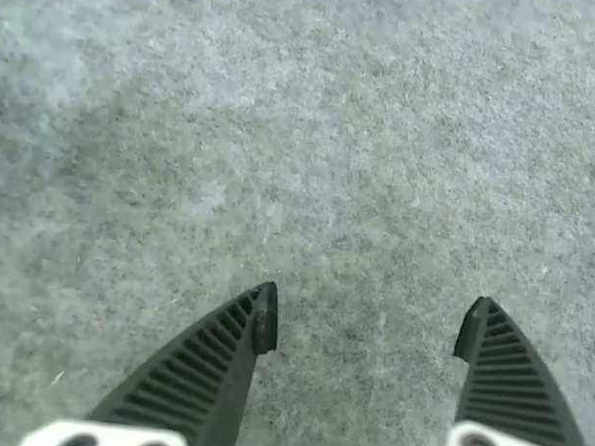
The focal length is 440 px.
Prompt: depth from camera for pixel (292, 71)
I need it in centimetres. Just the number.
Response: 18.8

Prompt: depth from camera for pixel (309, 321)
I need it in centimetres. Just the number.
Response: 15.9

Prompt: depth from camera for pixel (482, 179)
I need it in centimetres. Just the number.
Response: 20.8

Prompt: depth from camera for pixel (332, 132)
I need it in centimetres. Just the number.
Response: 18.6

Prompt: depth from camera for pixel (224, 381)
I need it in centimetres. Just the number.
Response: 9.4

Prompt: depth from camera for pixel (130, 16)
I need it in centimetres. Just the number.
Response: 17.0

